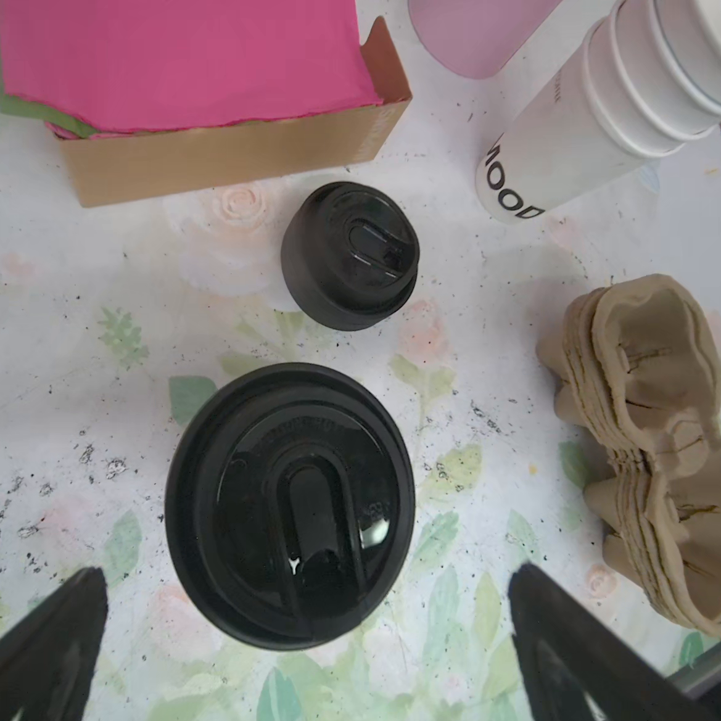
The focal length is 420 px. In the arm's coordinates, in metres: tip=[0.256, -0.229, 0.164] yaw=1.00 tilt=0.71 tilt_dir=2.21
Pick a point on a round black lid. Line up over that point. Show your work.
Round black lid: at (290, 507)
Going straight down, the gripper lands at: (282, 557)
Gap right in the image ≈ 0.002 m
Gap up in the image ≈ 0.013 m
Image right, in the arm's axes = (cos(yaw), sin(yaw)) = (cos(1.00), sin(1.00)) = (0.540, 0.841)
Image up, in the arm's axes = (-sin(yaw), cos(yaw)) = (-0.841, 0.540)
Move = gap right × image right + gap up × image up = 0.002 × (0.540, 0.841) + 0.013 × (-0.841, 0.540) = (-0.010, 0.009) m
Target = tip + move = (0.256, -0.229) + (-0.010, 0.009) = (0.246, -0.220) m
Distance to move = √((-0.010)² + 0.009²) = 0.013 m
Already lined up (within 0.02 m)? 0.013 < 0.02, so yes
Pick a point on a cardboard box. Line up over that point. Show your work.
Cardboard box: at (233, 153)
Going straight down, the gripper lands at: (282, 557)
Gap right in the image ≈ -0.010 m
Gap up in the image ≈ 0.188 m
Image right, in the arm's axes = (cos(yaw), sin(yaw)) = (cos(1.00), sin(1.00)) = (0.540, 0.841)
Image up, in the arm's axes = (-sin(yaw), cos(yaw)) = (-0.841, 0.540)
Move = gap right × image right + gap up × image up = -0.010 × (0.540, 0.841) + 0.188 × (-0.841, 0.540) = (-0.164, 0.093) m
Target = tip + move = (0.256, -0.229) + (-0.164, 0.093) = (0.092, -0.136) m
Distance to move = √((-0.164)² + 0.093²) = 0.189 m
Already lined up (within 0.02 m)? 0.189 ≥ 0.02, so no
